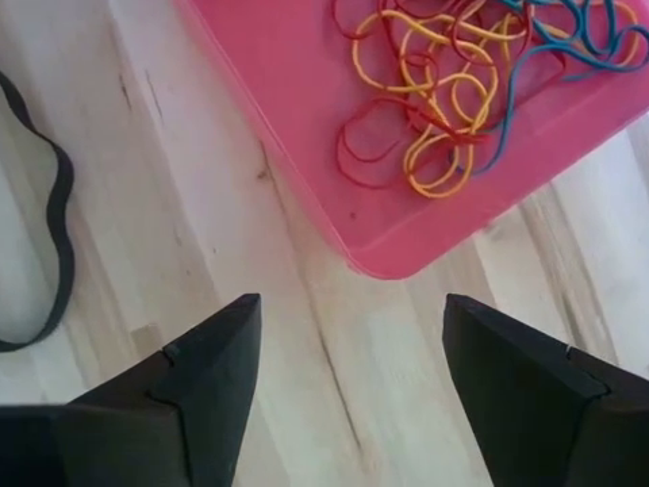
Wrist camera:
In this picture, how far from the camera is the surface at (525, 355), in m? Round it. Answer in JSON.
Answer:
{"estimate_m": 0.07}
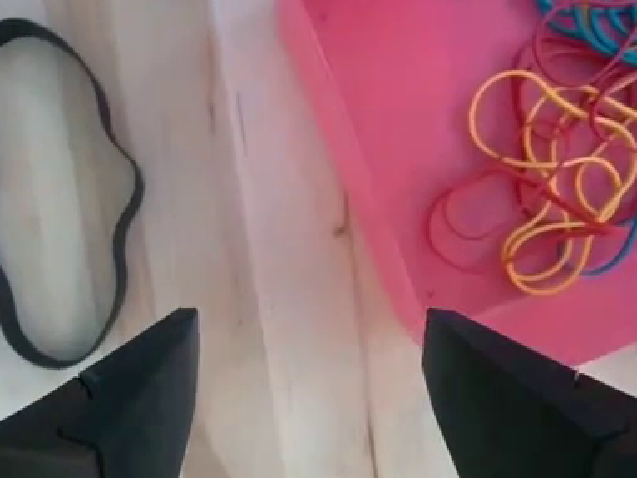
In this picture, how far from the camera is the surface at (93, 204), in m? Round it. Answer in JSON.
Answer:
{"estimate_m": 0.23}
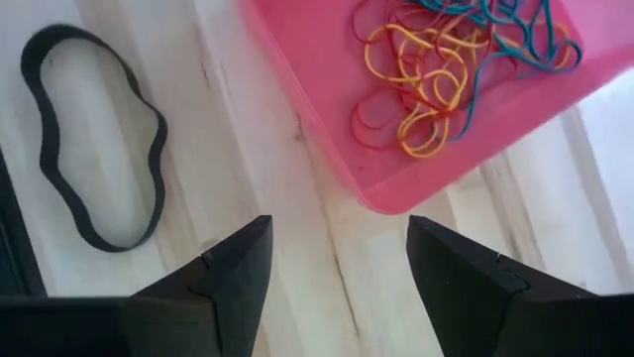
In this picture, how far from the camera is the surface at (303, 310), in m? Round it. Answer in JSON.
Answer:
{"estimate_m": 0.22}
